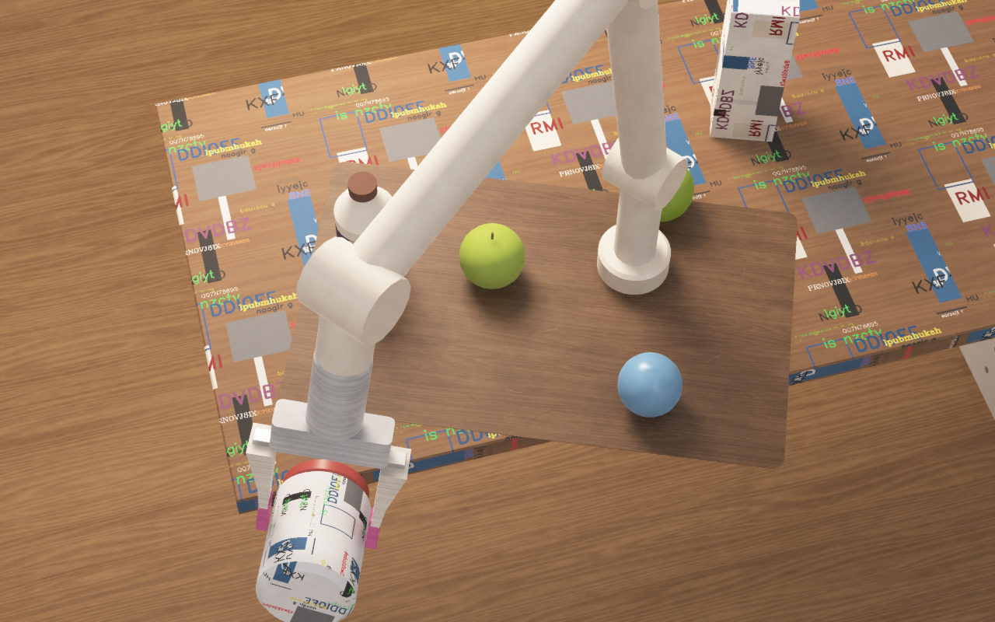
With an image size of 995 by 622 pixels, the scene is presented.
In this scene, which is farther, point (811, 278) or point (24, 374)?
point (24, 374)

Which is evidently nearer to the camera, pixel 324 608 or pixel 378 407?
pixel 324 608

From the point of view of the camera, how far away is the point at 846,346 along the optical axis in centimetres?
182.9

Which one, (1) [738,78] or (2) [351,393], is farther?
(1) [738,78]

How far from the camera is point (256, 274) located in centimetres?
187.5

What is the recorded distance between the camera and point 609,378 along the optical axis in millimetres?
1805

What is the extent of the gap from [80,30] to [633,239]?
66.17 inches

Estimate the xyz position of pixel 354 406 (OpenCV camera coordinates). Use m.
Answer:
(-0.115, 0.076, 1.376)

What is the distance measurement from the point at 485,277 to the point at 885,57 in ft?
1.941

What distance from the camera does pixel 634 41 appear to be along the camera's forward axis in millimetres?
1475

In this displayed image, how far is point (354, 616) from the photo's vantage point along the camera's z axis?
2.523m

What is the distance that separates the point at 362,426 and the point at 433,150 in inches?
9.53

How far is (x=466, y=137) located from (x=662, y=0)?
1942 millimetres

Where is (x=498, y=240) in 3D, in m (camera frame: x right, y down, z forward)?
(0.001, -0.075, 1.821)

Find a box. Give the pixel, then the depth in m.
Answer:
[752, 68], 1.876 m

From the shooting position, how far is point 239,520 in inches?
102.65

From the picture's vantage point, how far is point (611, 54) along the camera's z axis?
1.520m

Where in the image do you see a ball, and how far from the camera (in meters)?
(650, 384), 1.729 meters

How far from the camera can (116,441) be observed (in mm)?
2681
